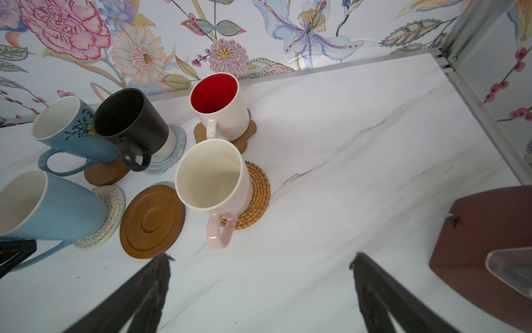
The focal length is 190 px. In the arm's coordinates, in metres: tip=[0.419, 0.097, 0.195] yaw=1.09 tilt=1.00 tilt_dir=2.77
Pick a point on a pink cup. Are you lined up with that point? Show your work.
Pink cup: at (209, 172)
Where the gripper would land if lowered straight down: (283, 272)
Offset right in the image ~ -0.095 m
Offset up in the image ~ 0.114 m
Image right, in the arm's axes = (cos(yaw), sin(yaw)) = (cos(1.09), sin(1.09)) = (0.462, 0.887)
Image up, in the arm's axes = (-sin(yaw), cos(yaw)) = (-0.887, 0.462)
Move = offset right * image right + offset up * image up = -0.095 * (0.462, 0.887) + 0.114 * (-0.887, 0.462) = (-0.145, -0.032) m
Goal = tip + move = (0.419, 0.097) + (-0.145, -0.032) = (0.274, 0.065) m
Length of the move = sqrt((-0.145)**2 + (-0.032)**2) = 0.148 m
Lined up (within 0.02 m)? 0.148 >= 0.02, so no
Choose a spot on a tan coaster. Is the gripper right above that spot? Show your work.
Tan coaster: at (198, 133)
Where the gripper would land if lowered straight down: (283, 272)
Offset right in the image ~ -0.155 m
Offset up in the image ~ 0.224 m
Image right, in the arm's axes = (cos(yaw), sin(yaw)) = (cos(1.09), sin(1.09)) = (0.462, 0.887)
Image up, in the arm's axes = (-sin(yaw), cos(yaw)) = (-0.887, 0.462)
Move = offset right * image right + offset up * image up = -0.155 * (0.462, 0.887) + 0.224 * (-0.887, 0.462) = (-0.270, -0.034) m
Goal = tip + move = (0.419, 0.097) + (-0.270, -0.034) = (0.149, 0.063) m
Length of the move = sqrt((-0.270)**2 + (-0.034)**2) = 0.272 m
Lined up (within 0.02 m)? 0.272 >= 0.02, so no
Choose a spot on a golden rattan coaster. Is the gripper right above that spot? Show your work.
Golden rattan coaster: at (248, 217)
Where the gripper would land if lowered straight down: (283, 272)
Offset right in the image ~ -0.049 m
Offset up in the image ~ 0.067 m
Image right, in the arm's axes = (cos(yaw), sin(yaw)) = (cos(1.09), sin(1.09)) = (0.462, 0.887)
Image up, in the arm's axes = (-sin(yaw), cos(yaw)) = (-0.887, 0.462)
Move = offset right * image right + offset up * image up = -0.049 * (0.462, 0.887) + 0.067 * (-0.887, 0.462) = (-0.082, -0.013) m
Goal = tip + move = (0.419, 0.097) + (-0.082, -0.013) = (0.337, 0.084) m
Length of the move = sqrt((-0.082)**2 + (-0.013)**2) = 0.083 m
Lined up (within 0.02 m)? 0.083 >= 0.02, so no
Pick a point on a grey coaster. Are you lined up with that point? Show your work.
Grey coaster: at (158, 167)
Where the gripper would land if lowered straight down: (283, 272)
Offset right in the image ~ -0.229 m
Offset up in the image ~ 0.162 m
Image right, in the arm's axes = (cos(yaw), sin(yaw)) = (cos(1.09), sin(1.09)) = (0.462, 0.887)
Image up, in the arm's axes = (-sin(yaw), cos(yaw)) = (-0.887, 0.462)
Move = offset right * image right + offset up * image up = -0.229 * (0.462, 0.887) + 0.162 * (-0.887, 0.462) = (-0.249, -0.128) m
Goal = tip + move = (0.419, 0.097) + (-0.249, -0.128) = (0.170, -0.031) m
Length of the move = sqrt((-0.249)**2 + (-0.128)**2) = 0.280 m
Lined up (within 0.02 m)? 0.280 >= 0.02, so no
